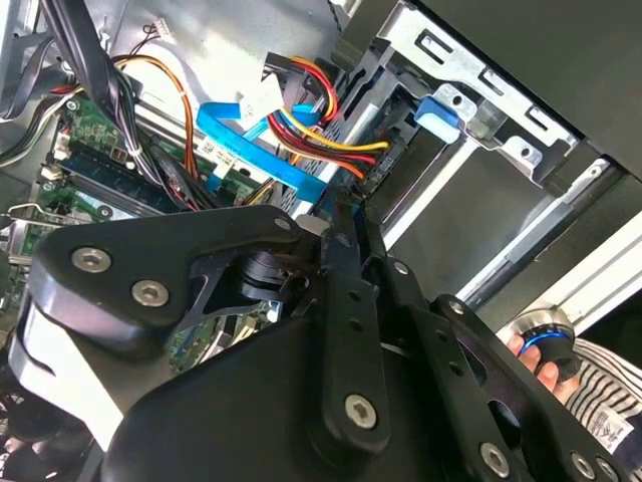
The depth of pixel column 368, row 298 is 0.092 meters.
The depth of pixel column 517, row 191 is 0.193 meters.
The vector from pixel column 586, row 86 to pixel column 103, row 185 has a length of 0.283 meters.
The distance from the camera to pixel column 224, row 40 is 0.268 meters.
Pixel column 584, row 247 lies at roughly 0.157 meters from the camera.
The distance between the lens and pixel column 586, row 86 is 0.124 meters.
